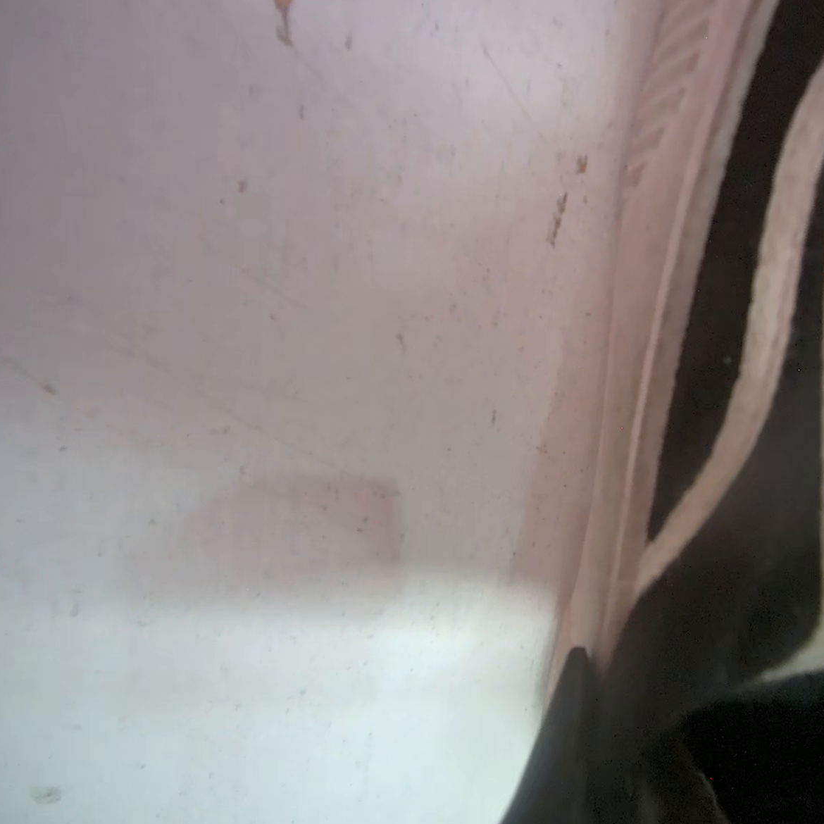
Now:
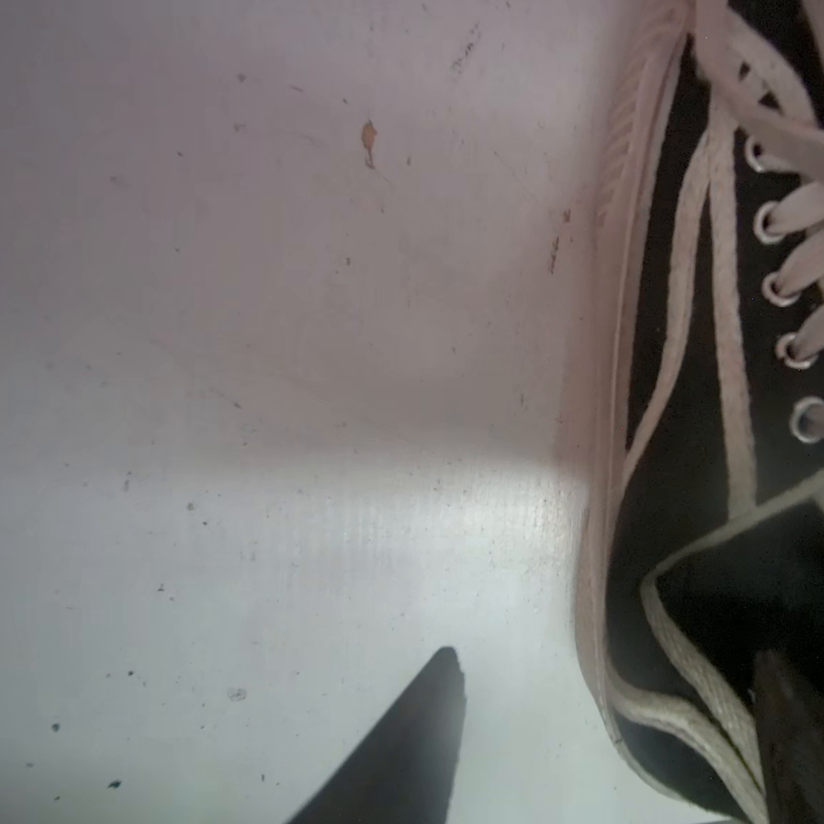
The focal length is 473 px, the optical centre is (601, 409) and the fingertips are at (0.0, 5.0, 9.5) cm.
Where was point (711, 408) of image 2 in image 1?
[804, 504]
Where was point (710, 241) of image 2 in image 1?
out of view
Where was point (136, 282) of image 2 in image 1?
out of view
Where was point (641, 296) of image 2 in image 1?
[698, 298]
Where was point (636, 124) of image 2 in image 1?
[715, 23]
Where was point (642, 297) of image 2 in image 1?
[699, 301]
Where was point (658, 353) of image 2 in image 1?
[721, 398]
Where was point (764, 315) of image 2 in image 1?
out of view
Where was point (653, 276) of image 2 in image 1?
[722, 269]
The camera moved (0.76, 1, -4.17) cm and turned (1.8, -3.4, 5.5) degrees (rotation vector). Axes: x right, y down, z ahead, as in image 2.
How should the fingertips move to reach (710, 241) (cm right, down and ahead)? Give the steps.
In image 1: out of view, so can't triangulate
Estimated depth ≈ 11.1 cm
Right of the camera ≈ 2.6 cm
Down from the camera ≈ -3.7 cm
From the fingertips = (right, down, depth) − fingertips = (2.6, -3.7, 11.1) − (0.0, 5.0, 9.5) = (2.6, -8.7, 1.6) cm
Between the fingers? no
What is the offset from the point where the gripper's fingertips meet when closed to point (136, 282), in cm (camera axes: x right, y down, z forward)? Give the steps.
In image 1: out of view, so can't triangulate
Estimated depth ≈ 12.4 cm
Right of the camera ≈ -12.2 cm
Down from the camera ≈ -3.1 cm
From the fingertips = (right, down, depth) − fingertips = (-12.2, -3.1, 12.4) − (0.0, 5.0, 9.5) = (-12.2, -8.1, 2.9) cm
Between the fingers? no
